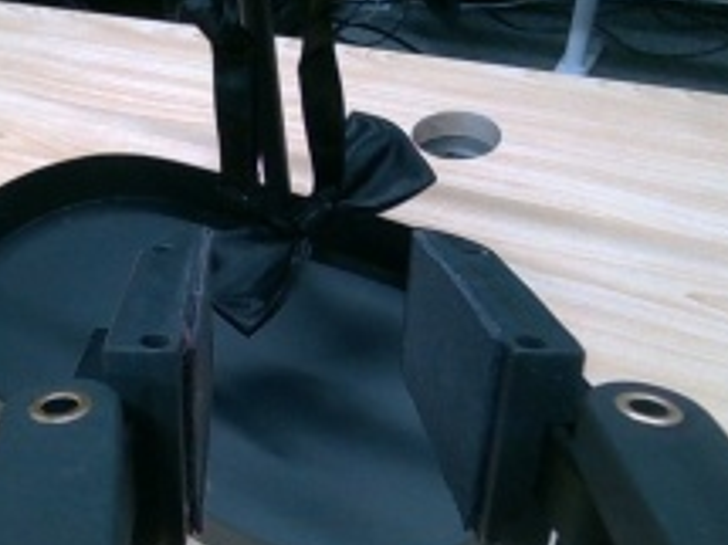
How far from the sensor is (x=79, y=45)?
0.54 meters

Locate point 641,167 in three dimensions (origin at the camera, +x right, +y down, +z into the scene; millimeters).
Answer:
(141, -54, 406)

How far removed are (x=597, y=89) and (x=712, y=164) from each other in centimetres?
8.7

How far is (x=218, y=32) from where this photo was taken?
217mm

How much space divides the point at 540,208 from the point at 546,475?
12.41 inches

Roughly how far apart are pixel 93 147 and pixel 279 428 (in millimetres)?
246

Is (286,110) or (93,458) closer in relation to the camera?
(93,458)

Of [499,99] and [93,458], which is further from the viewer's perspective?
[499,99]

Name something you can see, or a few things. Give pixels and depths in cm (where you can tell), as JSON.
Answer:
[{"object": "bow tie", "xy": [303, 218]}, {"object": "tray", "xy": [45, 218], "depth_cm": 38.2}]

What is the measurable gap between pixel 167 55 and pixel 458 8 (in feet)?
4.81

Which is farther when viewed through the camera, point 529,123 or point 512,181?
point 529,123

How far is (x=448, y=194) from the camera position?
0.39 meters

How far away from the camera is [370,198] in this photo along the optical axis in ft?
0.90

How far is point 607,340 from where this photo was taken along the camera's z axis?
32.2 cm

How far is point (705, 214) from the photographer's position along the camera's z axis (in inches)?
14.87

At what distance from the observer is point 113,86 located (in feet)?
1.61

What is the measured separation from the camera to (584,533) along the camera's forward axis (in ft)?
0.24

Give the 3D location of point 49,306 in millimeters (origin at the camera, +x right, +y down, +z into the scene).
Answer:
(-151, 16, 336)
